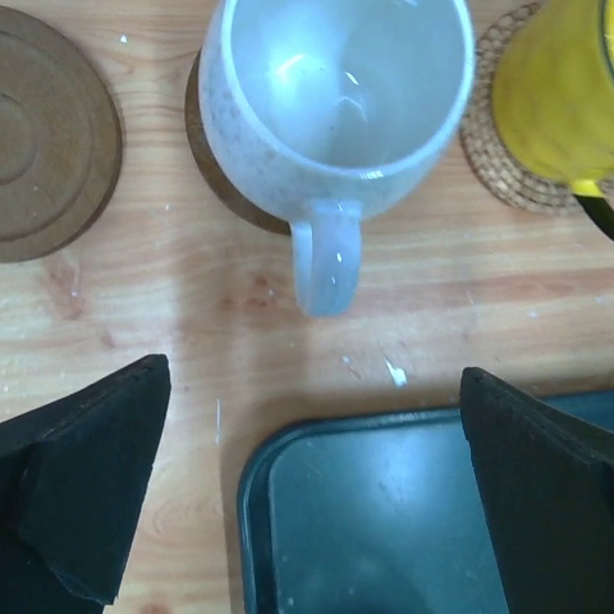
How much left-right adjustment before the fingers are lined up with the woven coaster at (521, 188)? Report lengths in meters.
0.10 to the right
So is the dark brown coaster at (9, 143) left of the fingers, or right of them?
left
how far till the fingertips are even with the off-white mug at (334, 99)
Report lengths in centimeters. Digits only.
14
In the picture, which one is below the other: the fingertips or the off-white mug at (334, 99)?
The fingertips.
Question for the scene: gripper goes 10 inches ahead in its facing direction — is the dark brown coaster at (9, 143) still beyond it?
No.
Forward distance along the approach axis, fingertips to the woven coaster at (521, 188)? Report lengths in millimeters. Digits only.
133
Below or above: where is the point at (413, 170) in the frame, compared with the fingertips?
Above.
